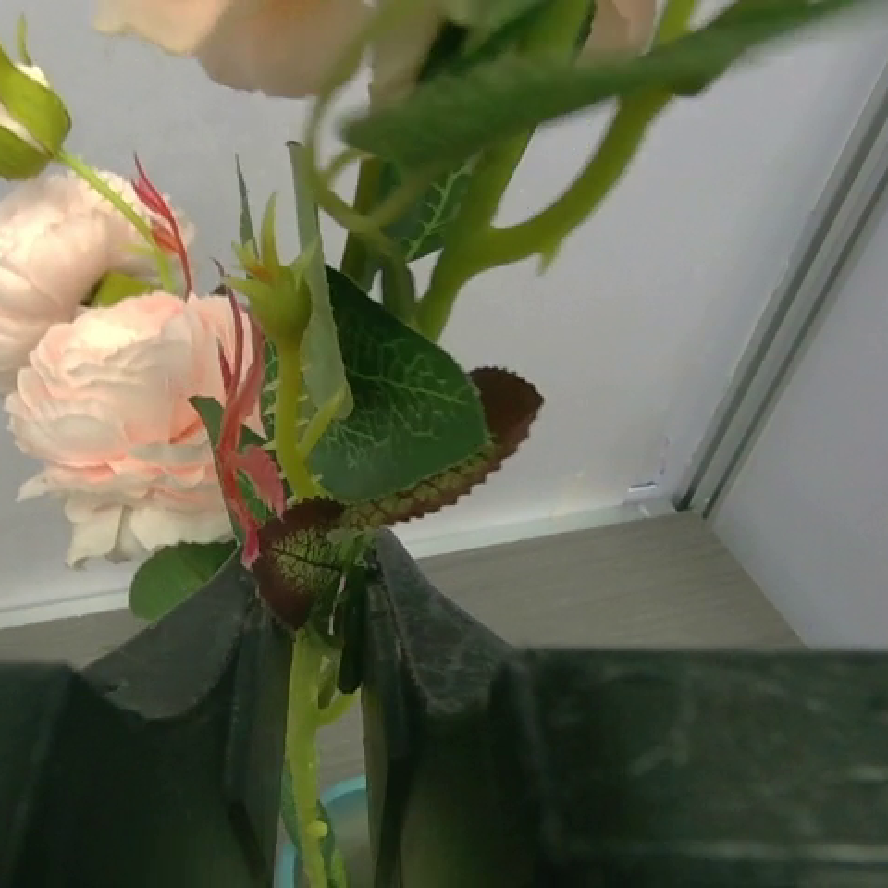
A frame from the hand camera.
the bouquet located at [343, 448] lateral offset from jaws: right 0.4 centimetres
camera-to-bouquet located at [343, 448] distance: 11.4 centimetres
